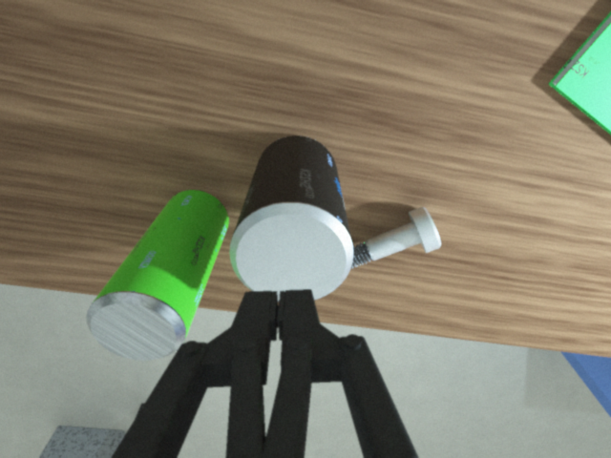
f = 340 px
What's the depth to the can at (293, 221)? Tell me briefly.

Close to 16.8 cm.

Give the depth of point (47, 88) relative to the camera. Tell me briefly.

Depth: 25.2 cm.

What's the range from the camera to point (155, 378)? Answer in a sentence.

I'd say 146.1 cm.

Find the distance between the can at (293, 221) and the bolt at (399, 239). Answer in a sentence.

I'd say 14.6 cm.

